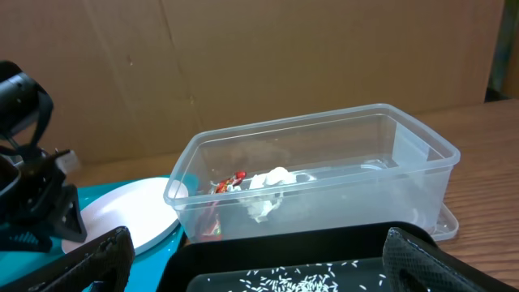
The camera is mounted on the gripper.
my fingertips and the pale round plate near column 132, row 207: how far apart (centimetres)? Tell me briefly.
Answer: Roughly 42.0 centimetres.
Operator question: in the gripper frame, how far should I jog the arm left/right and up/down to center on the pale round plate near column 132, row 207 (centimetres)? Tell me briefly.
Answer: Shift 21.6 centimetres to the left and 21.3 centimetres down.
